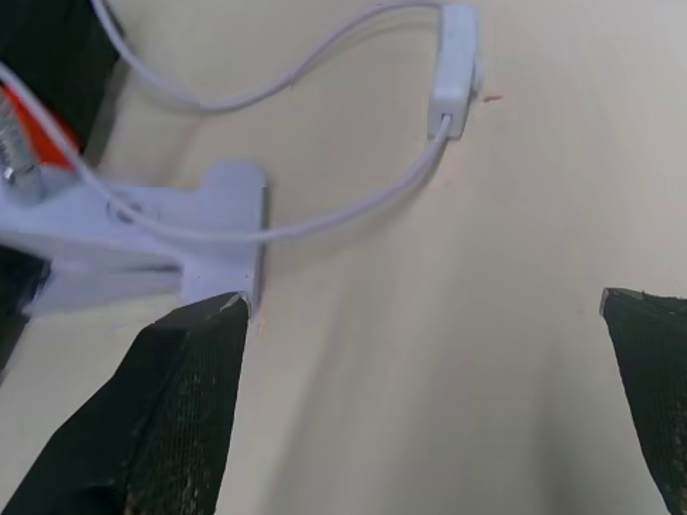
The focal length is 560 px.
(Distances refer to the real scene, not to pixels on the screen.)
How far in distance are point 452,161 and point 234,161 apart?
3.36 inches

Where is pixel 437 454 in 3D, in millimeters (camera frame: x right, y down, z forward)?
(27, 56, 157)

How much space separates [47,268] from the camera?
220 millimetres

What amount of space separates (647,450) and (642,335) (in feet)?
0.06

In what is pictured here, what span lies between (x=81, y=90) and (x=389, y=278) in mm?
183

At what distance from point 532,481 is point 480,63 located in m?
0.17

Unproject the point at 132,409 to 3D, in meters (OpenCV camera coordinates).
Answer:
(-0.024, 0.017, 0.065)

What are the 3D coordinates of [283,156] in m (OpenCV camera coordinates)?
(-0.025, -0.043, 0.240)

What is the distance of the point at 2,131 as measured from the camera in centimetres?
17.2

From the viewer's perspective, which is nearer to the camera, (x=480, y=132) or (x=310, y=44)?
(x=480, y=132)

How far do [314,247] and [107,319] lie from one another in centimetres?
8.6

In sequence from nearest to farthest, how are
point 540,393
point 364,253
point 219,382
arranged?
point 219,382 < point 540,393 < point 364,253

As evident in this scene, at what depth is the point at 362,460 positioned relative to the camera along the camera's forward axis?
16.3cm

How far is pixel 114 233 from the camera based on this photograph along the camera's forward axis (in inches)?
7.82

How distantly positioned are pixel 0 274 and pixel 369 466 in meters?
0.15

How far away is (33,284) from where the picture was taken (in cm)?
22.2

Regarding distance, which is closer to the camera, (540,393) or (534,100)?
(540,393)

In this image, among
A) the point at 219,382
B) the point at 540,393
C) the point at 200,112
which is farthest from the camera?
the point at 200,112

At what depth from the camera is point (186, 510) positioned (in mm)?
72

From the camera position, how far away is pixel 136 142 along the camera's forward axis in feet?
0.90

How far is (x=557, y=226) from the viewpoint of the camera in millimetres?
184

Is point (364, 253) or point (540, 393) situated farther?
point (364, 253)

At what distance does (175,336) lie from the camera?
77 mm
